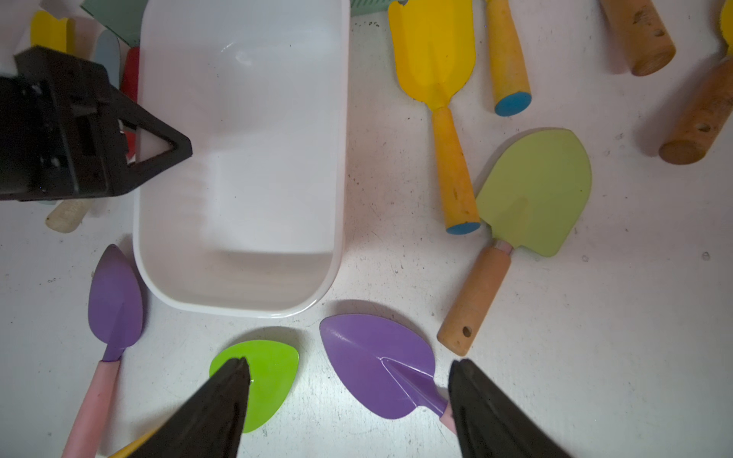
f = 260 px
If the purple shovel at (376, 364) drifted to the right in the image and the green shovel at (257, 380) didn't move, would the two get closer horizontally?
no

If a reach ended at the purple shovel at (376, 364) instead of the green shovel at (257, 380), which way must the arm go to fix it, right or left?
left

